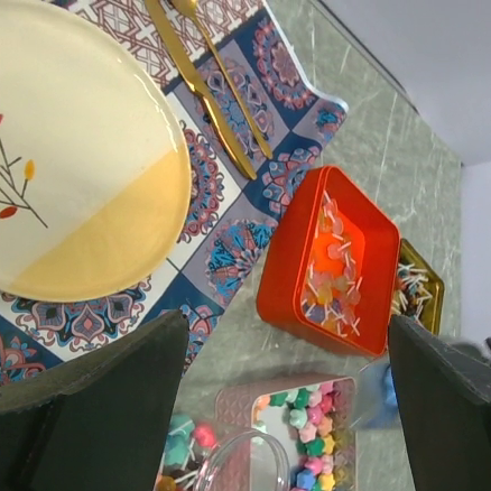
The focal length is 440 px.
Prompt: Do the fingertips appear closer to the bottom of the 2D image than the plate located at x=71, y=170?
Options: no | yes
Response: yes

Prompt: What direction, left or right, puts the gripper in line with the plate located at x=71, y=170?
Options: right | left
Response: left

